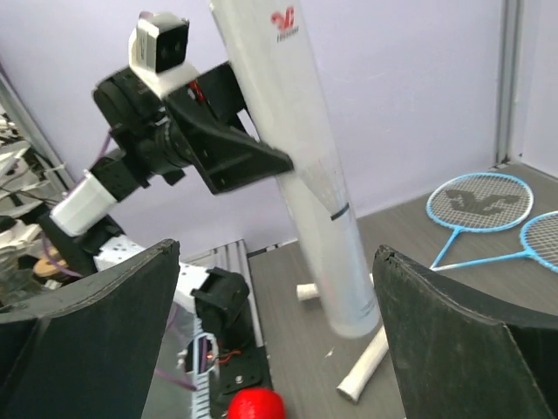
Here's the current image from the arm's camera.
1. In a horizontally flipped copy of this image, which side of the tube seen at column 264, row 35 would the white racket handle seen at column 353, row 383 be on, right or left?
Left.
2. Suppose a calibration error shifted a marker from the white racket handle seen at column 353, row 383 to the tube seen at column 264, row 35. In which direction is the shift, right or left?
Left.
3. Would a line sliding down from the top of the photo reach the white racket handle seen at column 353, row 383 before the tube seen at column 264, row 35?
No.
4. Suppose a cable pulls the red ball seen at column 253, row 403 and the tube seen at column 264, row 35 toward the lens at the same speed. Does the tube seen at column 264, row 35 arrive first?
Yes.
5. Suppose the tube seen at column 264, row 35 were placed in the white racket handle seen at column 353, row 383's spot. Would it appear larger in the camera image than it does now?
No.
